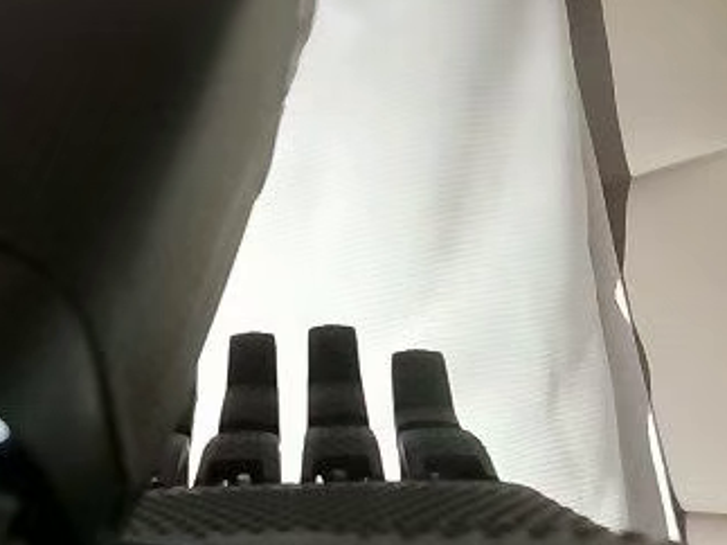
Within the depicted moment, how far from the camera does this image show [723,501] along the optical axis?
46.2 centimetres

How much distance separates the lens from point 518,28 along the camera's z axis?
42.2 centimetres

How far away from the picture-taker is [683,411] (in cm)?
46.8

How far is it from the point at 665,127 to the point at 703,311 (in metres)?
0.12

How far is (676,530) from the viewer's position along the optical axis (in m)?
0.48

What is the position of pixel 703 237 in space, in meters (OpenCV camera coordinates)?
(0.203, -0.020, 0.464)

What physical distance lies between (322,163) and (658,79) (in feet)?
0.72

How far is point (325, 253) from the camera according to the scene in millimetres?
396

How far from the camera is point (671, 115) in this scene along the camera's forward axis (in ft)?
1.53

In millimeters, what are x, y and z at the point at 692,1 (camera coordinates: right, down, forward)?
(193, -163, 465)

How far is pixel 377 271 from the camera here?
1.283ft

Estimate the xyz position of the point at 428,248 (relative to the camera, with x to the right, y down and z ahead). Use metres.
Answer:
(0.035, -0.013, 0.393)

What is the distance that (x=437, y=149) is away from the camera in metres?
0.40

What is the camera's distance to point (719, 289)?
1.517ft

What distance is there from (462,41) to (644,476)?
295 millimetres

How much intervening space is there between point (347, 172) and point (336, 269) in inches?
2.18
